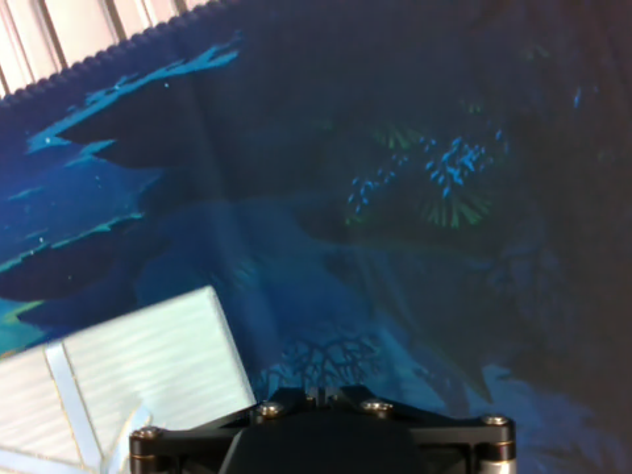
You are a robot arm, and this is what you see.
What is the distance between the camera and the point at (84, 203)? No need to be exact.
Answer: 36cm
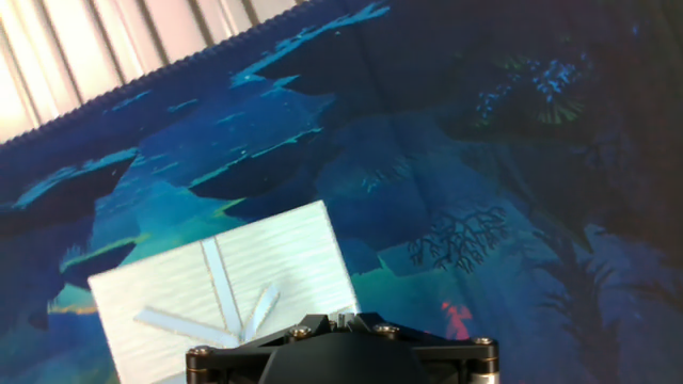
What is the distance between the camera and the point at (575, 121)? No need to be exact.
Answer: 37cm
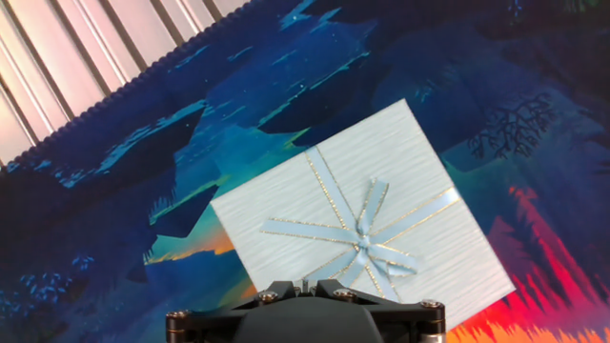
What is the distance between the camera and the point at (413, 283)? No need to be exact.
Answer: 28cm
